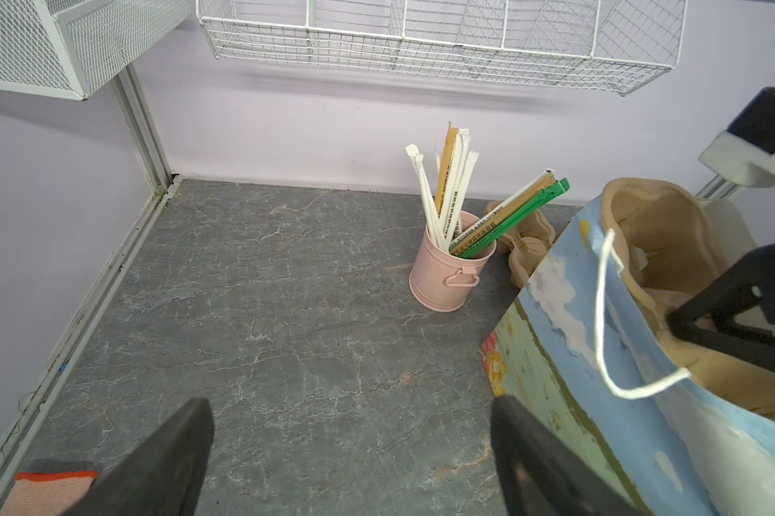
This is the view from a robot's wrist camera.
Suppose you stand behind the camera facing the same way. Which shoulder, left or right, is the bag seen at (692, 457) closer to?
Right.

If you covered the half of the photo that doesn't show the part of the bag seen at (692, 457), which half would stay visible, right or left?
Right.

